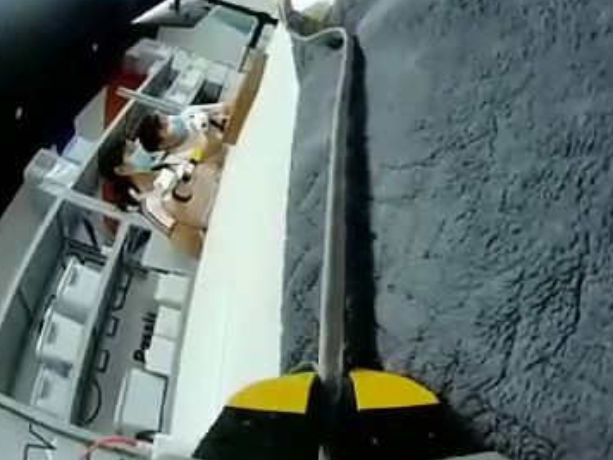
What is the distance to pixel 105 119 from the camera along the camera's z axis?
12.099 feet

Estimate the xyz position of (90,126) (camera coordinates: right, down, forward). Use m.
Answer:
(-2.498, -1.142, 3.531)

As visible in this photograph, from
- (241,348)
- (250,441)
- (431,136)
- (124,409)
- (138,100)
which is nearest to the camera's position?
(250,441)

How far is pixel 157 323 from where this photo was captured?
2265mm

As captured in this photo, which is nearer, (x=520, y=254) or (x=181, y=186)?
(x=520, y=254)

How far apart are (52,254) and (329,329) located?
290.2 centimetres

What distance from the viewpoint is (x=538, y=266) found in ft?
0.226

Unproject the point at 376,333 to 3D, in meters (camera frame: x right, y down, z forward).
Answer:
(0.024, 0.036, 0.123)

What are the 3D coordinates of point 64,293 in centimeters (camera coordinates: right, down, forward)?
(-145.2, 39.7, 181.3)

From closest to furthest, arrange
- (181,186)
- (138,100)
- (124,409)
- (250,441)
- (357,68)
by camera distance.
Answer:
(250,441) < (357,68) < (181,186) < (124,409) < (138,100)

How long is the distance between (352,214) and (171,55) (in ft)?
15.734

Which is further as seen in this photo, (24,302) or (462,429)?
(24,302)

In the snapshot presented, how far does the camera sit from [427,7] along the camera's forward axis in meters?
0.151

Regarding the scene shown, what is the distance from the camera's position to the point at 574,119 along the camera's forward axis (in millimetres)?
66

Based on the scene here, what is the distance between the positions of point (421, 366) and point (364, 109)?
0.470 ft

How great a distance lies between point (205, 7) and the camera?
1.782 meters

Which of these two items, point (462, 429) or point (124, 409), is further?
point (124, 409)

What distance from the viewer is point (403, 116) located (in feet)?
0.488

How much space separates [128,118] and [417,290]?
3675 mm

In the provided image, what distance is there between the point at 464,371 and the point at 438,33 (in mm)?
136

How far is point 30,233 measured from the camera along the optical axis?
245.3 centimetres

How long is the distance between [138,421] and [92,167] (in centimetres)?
200.8

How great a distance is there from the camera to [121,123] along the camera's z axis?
9.853ft
